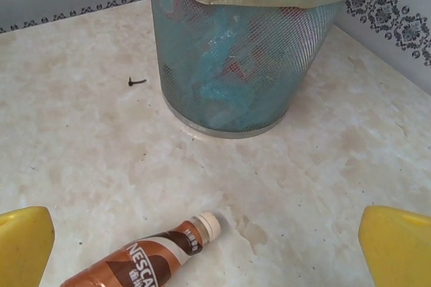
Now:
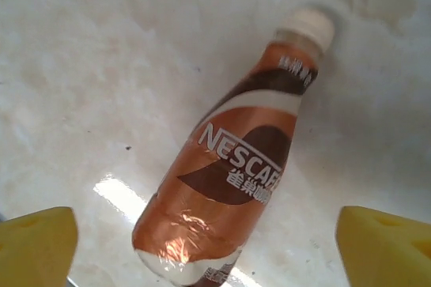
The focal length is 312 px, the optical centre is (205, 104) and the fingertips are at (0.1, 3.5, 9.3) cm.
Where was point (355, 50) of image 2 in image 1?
[229, 248]
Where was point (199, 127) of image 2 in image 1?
[131, 243]
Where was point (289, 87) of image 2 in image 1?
[184, 247]
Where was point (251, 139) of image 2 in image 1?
[152, 259]
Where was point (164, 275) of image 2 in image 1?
out of view
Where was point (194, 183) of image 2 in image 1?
[113, 268]
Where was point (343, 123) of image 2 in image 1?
out of view
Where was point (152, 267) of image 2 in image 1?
out of view
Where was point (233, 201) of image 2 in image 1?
out of view
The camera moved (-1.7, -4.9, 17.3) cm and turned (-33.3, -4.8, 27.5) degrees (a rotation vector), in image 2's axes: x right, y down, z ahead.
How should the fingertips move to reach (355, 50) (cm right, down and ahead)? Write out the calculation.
Match in image 1: (229, 248)
Lens distortion: small
Without the rotation = (229, 248) rotated by (33.3, 4.8, -27.5) degrees = (271, 33)
Disparity in x = 271 − 355 = -84 px
Pixels from centre = 271 − 205 = 66 px
Depth = (focal length × move right − pixels from centre × move ahead) ÷ disparity = (312 × (-1.7) − 66 × 17.3) ÷ (-84) = (-530.4 − 1141.8) ÷ (-84) = -1672.2 ÷ (-84) = 19.9 cm
Right of the camera = (x − centre x) × depth ÷ focal length = (355 − 205) × 19.9 ÷ 312 = 9.6 cm
Down from the camera = (y − centre y) × depth ÷ focal length = (50 − 104) × 19.9 ÷ 312 = -3.4 cm
From the fingertips = (right, down, depth) − fingertips = (9.6, -3.4, 19.9) − (0.1, 3.5, 9.3) = (9.5, -6.9, 10.6) cm
Between the fingers? no
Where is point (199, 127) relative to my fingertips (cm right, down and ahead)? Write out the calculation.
Match in image 1: (131, 243)
Lens distortion: small
Without the rotation = (131, 243) rotated by (33.3, 4.8, -27.5) degrees = (187, 69)
Disparity in y = 69 − 127 = -58 px
Pixels from centre = 69 − 104 = -35 px
Depth = (focal length × move down − pixels from centre × move ahead) ÷ disparity = (312 × (-4.9) − (-35) × 17.3) ÷ (-58) = (-1528.8 − (-605.5)) ÷ (-58) = -923.3 ÷ (-58) = 15.9 cm
Right of the camera = (x − centre x) × depth ÷ focal length = (199 − 205) × 15.9 ÷ 312 = -0.3 cm
Down from the camera = (y − centre y) × depth ÷ focal length = (127 − 104) × 15.9 ÷ 312 = 1.2 cm
From the fingertips = (right, down, depth) − fingertips = (-0.3, 1.2, 15.9) − (0.1, 3.5, 9.3) = (-0.4, -2.3, 6.6) cm
Between the fingers? no
